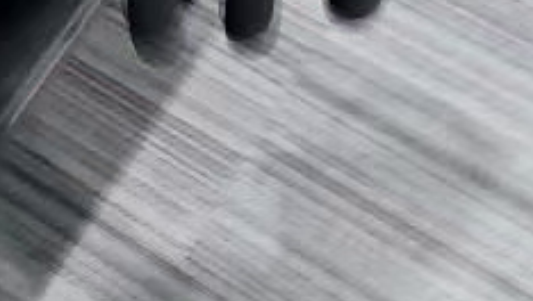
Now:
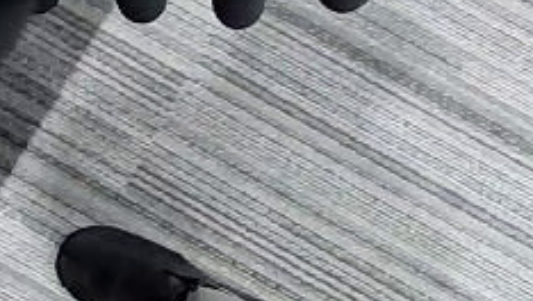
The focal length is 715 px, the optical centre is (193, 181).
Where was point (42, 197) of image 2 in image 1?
[103, 267]
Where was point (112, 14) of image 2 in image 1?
[176, 101]
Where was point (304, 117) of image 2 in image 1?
[356, 200]
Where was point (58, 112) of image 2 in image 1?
[120, 186]
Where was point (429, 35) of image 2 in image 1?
[480, 125]
